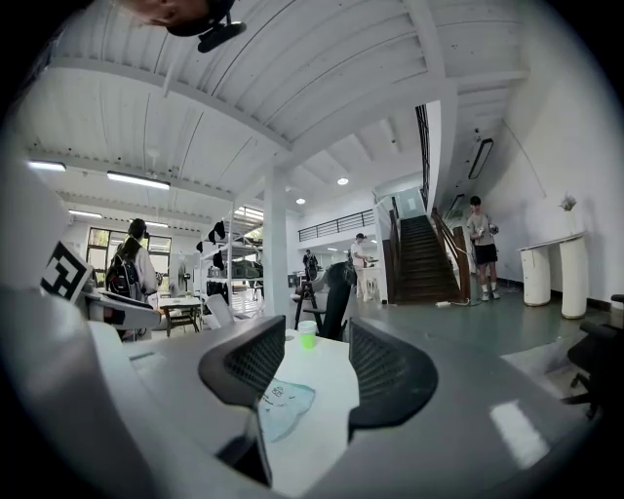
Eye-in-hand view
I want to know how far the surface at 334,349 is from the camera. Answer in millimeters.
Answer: 510 mm from the camera.
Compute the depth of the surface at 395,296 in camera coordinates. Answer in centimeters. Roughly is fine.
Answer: 267 cm.
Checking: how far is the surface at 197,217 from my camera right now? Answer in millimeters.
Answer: Estimated at 3756 mm.
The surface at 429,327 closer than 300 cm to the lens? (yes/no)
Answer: yes
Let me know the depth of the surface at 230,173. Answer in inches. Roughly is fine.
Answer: Roughly 93 in from the viewpoint.
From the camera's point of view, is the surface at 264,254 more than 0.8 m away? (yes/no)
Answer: yes
